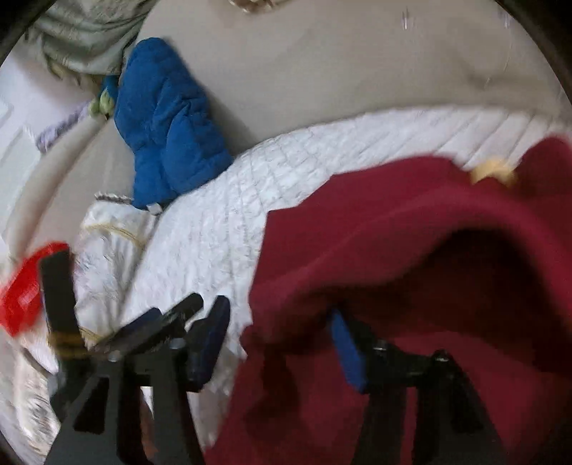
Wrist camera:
Measured from the camera, the surface at 166,76 is 35 cm away.
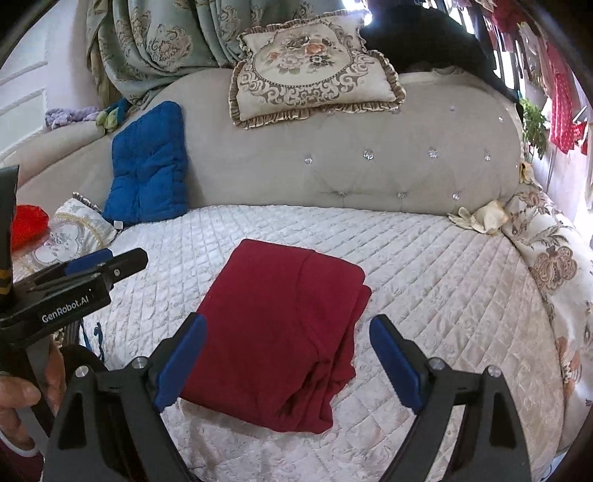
Measured from the camera, the surface at 394,308 is 29 cm away.
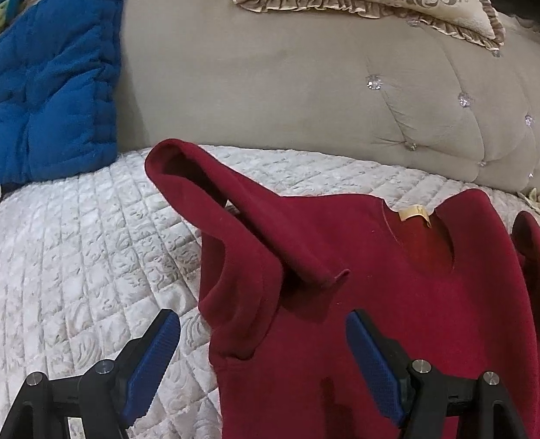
Measured from the camera, the surface at 233,262 is 14 cm away.
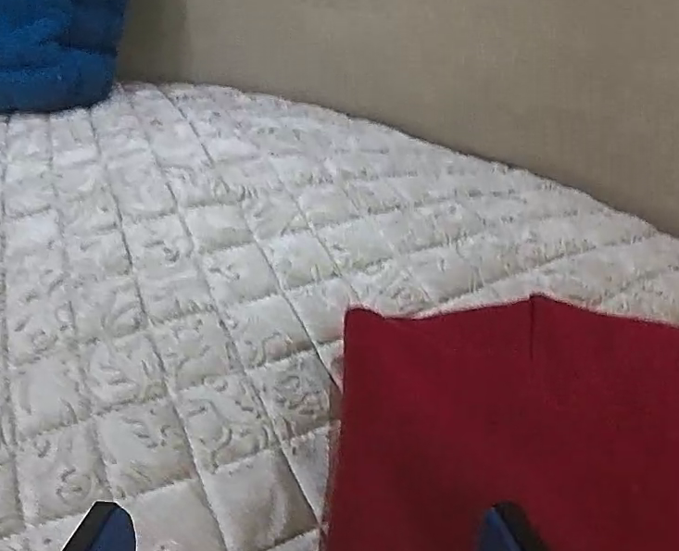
Measured from the camera, the surface at 530,125 is 38 cm away.
